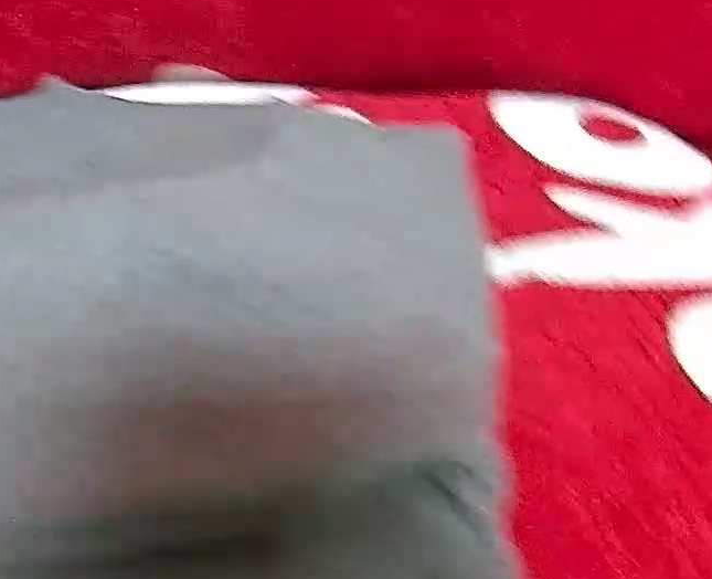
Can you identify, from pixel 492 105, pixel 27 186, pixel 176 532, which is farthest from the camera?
pixel 492 105

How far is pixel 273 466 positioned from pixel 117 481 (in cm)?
3.6

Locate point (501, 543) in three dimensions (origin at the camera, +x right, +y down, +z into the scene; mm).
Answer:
(32, 51, 134)

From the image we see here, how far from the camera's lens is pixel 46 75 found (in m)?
0.282

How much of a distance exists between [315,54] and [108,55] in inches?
3.60

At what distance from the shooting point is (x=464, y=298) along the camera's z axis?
198mm

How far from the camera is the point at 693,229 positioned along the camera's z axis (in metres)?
0.276

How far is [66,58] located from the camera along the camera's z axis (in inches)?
10.94

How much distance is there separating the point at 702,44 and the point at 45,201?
305 millimetres

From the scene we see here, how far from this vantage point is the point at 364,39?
0.956 ft

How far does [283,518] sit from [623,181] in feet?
0.743

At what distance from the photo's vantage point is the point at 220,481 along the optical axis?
14.4cm

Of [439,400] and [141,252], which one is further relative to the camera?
[141,252]

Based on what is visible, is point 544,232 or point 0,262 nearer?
point 0,262

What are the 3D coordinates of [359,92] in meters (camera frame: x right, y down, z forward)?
(0.005, -0.093, 0.312)

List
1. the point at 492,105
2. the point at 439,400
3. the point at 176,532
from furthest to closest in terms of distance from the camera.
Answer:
1. the point at 492,105
2. the point at 439,400
3. the point at 176,532

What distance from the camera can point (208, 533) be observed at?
0.134 meters

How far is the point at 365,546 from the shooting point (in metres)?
0.134

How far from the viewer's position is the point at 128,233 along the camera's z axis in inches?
8.33

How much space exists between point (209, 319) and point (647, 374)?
0.134 metres

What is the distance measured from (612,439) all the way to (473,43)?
19.1 cm

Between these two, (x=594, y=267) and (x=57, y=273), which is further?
(x=594, y=267)

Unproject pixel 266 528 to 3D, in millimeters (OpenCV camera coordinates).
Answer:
(-18, 50, 136)
